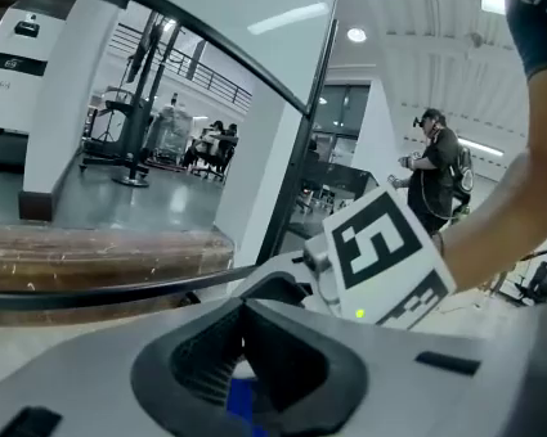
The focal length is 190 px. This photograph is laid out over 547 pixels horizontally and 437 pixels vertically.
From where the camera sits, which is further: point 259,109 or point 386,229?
point 259,109

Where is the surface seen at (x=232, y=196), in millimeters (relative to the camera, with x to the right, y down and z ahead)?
(-202, -111, 938)

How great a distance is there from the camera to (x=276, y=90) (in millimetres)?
327

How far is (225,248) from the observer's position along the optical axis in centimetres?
83.3

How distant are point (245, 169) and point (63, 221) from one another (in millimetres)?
784

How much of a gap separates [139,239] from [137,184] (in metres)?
0.861

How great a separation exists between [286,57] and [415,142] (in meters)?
4.824

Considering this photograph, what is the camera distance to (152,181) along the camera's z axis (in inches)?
59.94

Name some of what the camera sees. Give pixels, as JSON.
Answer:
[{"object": "blue cloth", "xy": [240, 395]}]

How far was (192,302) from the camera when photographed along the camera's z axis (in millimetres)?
713

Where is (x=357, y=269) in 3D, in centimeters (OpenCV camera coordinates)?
(5.7, 3.5, 12.9)

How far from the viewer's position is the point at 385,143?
406.9cm

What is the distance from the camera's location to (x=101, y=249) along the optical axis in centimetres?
43.6

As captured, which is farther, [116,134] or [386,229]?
[116,134]

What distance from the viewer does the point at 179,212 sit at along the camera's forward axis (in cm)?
100.6

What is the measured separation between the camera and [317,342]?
67 mm

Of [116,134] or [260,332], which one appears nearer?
[260,332]
